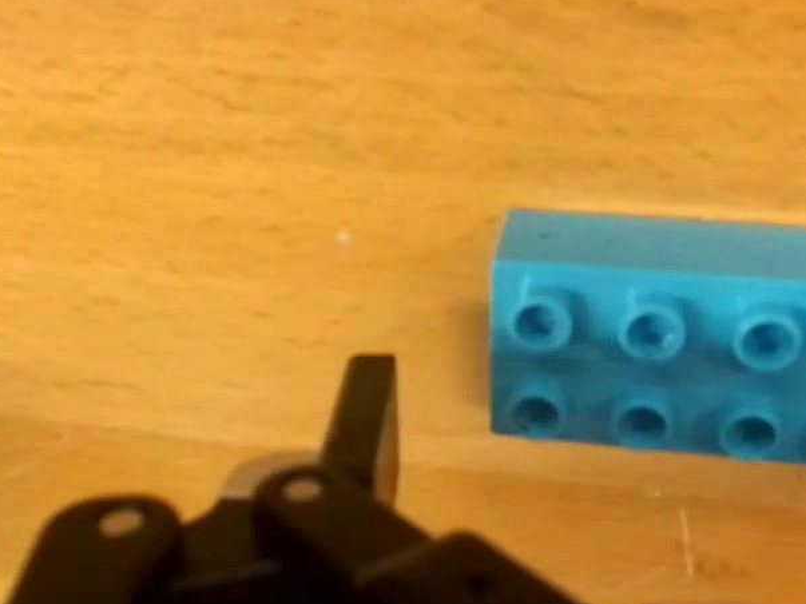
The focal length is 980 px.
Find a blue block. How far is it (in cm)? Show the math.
Position in the image: (701, 337)
Opposite edges: (707, 452), (724, 222)
Span in pixels = √((724 - 707)² + (452 - 222)²) = 231 px
True span ≈ 3.8 cm
Distance from the camera = focal length · true span / span in pixels = 980 · 3.8 / 231 = 16.1 cm
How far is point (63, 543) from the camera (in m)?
0.103
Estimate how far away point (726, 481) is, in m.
0.194
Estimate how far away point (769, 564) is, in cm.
20.5
